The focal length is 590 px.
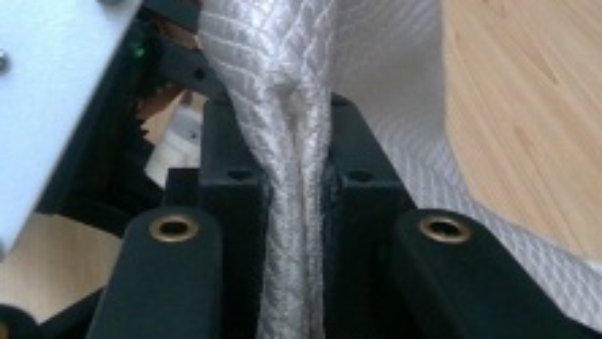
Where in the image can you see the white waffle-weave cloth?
(326,6)

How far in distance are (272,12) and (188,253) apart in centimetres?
4.1

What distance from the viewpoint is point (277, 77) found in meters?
0.09

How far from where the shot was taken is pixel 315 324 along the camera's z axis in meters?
0.09

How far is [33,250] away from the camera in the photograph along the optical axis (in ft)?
0.93

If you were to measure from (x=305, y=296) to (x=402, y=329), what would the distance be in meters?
0.01

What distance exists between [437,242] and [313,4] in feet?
0.14

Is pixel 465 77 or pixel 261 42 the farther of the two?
pixel 465 77

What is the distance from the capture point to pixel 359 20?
116 millimetres

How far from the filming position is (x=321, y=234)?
3.39 inches

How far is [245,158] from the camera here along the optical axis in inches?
3.35

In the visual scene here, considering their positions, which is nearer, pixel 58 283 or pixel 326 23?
pixel 326 23

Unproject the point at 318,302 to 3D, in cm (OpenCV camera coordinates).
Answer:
(0.2, 1.8, 8.6)

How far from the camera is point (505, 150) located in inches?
15.35

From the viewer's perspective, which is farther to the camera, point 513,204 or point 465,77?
point 465,77

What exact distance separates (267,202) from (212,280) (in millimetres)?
21

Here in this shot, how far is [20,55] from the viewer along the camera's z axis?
0.404ft

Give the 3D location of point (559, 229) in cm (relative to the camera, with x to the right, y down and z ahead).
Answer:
(14.4, 3.2, 36.0)
